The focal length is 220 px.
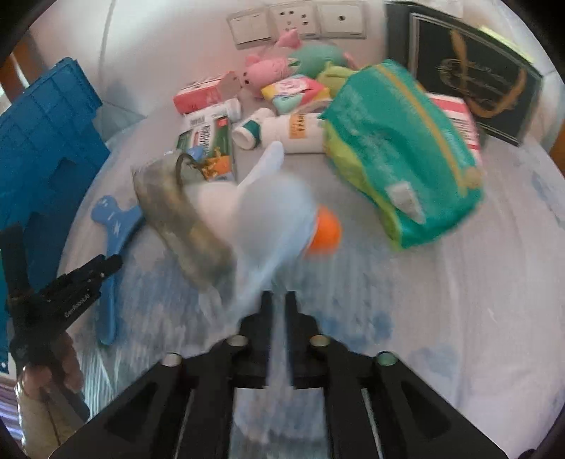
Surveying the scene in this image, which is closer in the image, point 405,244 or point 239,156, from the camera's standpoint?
point 405,244

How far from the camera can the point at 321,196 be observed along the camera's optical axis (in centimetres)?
20.6

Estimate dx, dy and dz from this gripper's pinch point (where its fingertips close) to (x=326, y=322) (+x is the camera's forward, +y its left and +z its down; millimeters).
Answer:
(25, -35, 24)

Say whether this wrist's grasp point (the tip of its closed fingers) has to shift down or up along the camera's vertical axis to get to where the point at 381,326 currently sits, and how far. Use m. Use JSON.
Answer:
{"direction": "down", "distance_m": 0.027}

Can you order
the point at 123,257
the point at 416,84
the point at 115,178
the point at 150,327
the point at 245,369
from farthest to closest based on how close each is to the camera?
the point at 115,178, the point at 123,257, the point at 150,327, the point at 416,84, the point at 245,369

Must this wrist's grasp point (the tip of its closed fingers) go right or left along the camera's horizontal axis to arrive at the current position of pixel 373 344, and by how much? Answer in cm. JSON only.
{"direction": "right", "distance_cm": 7.0}

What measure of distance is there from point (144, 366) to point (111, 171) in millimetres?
418

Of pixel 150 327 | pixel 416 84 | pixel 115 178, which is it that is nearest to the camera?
pixel 416 84

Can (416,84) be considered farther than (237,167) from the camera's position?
No

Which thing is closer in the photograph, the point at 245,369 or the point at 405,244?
the point at 245,369

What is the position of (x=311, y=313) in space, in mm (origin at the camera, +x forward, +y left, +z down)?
(160, -26, 54)

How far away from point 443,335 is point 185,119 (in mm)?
453

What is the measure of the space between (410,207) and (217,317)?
17.7 cm

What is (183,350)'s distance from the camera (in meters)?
0.162

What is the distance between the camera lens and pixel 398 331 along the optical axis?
5.39 inches

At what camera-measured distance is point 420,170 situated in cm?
12.6

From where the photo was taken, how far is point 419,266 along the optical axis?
0.506 feet

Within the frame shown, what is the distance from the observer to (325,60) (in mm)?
234

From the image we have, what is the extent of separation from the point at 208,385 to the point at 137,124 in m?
0.673

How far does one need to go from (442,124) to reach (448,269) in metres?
0.121

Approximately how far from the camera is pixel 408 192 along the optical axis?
13.3 centimetres

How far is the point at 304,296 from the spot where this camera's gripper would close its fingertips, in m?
0.043

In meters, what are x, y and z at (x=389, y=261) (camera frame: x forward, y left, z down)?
(0.163, -0.093, 0.016)

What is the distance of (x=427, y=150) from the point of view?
4.67 inches

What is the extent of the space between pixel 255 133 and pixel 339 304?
0.212m

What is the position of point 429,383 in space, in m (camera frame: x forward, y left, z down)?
(0.110, -0.117, 0.108)

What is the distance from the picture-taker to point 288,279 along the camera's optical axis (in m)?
0.175
